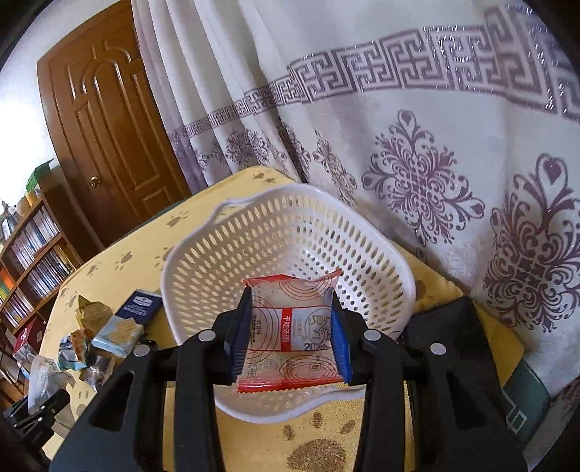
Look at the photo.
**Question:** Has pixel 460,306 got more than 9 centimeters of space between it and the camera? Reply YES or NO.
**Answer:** YES

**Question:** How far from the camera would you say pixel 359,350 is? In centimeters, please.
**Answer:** about 7.2 centimeters

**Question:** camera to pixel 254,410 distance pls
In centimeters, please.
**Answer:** about 9.9 centimeters

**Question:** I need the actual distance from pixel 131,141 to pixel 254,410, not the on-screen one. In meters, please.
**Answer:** about 1.420 meters

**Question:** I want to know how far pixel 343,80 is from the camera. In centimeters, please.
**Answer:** about 17.1 centimeters

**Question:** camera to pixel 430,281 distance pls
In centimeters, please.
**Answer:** about 17.8 centimeters

